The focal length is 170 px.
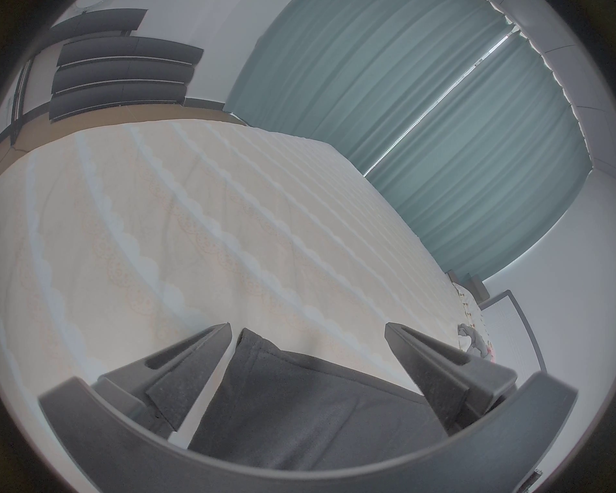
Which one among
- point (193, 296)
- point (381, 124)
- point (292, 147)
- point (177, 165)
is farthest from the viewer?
point (381, 124)

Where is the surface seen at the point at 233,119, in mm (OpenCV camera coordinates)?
(-824, -1407, 1492)

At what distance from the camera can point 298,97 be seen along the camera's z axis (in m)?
1.18

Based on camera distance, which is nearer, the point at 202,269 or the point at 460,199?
the point at 202,269

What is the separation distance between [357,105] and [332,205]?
1.25 meters

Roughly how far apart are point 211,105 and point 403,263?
223.2cm

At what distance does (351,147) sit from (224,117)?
140.6 cm

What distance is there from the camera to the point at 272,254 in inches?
7.48

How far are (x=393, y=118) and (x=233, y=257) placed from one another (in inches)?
58.29

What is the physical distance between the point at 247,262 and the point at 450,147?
1.57 m

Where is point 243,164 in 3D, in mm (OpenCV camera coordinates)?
(-113, -143, 264)

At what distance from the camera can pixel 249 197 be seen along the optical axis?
0.737 feet

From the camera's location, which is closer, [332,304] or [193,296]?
[193,296]

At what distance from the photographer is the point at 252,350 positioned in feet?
0.36

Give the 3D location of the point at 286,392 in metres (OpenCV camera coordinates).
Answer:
(-0.016, 0.111, 0.103)

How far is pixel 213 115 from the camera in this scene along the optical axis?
131.1cm

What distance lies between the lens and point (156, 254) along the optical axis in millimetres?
110

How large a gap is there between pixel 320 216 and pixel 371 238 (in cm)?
17.6

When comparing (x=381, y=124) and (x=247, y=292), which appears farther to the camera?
(x=381, y=124)

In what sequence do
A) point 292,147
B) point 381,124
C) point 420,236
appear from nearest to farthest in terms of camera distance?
point 292,147 → point 381,124 → point 420,236

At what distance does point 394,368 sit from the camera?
0.20 metres

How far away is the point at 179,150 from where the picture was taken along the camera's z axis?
0.18 metres

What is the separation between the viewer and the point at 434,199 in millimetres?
1147
